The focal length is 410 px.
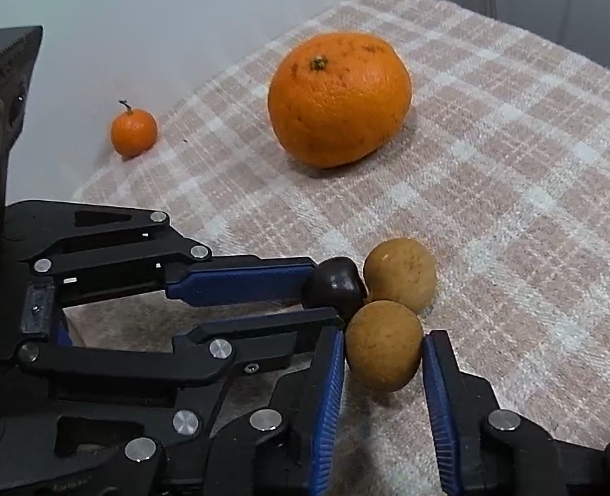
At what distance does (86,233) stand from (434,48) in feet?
0.75

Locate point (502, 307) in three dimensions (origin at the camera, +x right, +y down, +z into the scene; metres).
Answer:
(0.072, 0.023, 0.138)

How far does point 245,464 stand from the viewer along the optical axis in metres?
0.07

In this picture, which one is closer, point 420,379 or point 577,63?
point 420,379

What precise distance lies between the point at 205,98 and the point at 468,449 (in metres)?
0.30

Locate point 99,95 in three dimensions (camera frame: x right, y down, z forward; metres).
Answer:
(-0.164, -0.114, 0.277)

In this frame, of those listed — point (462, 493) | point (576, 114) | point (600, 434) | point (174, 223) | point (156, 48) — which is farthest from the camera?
point (156, 48)

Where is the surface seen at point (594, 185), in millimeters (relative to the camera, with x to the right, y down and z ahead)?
(126, -28, 147)

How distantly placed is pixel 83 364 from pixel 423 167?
163 millimetres

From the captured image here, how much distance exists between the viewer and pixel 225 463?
0.222 ft

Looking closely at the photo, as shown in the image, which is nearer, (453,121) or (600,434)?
(600,434)

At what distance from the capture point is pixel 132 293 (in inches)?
5.90

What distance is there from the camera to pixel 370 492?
120 millimetres

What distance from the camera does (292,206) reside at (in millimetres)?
199

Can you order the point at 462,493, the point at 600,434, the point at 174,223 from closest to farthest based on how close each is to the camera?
1. the point at 462,493
2. the point at 600,434
3. the point at 174,223

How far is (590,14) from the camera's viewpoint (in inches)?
11.77

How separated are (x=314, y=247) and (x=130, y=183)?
0.514ft

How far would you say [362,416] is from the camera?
13.6 centimetres

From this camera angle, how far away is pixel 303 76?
176mm

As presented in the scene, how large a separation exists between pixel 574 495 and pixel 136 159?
1.013 ft

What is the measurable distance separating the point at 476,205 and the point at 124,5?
0.28 metres

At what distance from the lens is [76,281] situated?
0.14 metres

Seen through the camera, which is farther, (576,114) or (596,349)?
(576,114)
